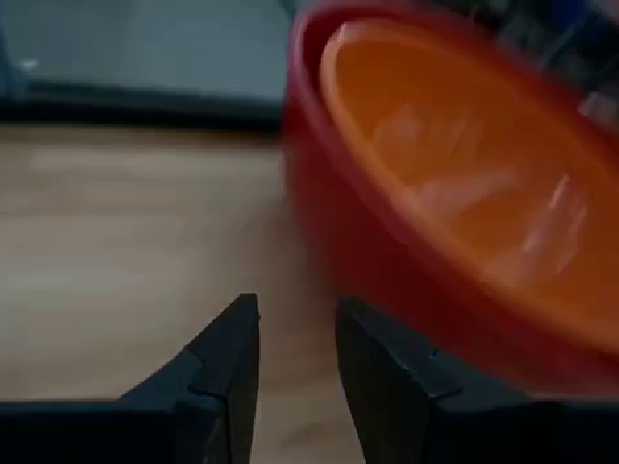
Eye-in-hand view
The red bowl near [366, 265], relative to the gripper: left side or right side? right
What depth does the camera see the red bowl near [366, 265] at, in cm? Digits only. 18.4
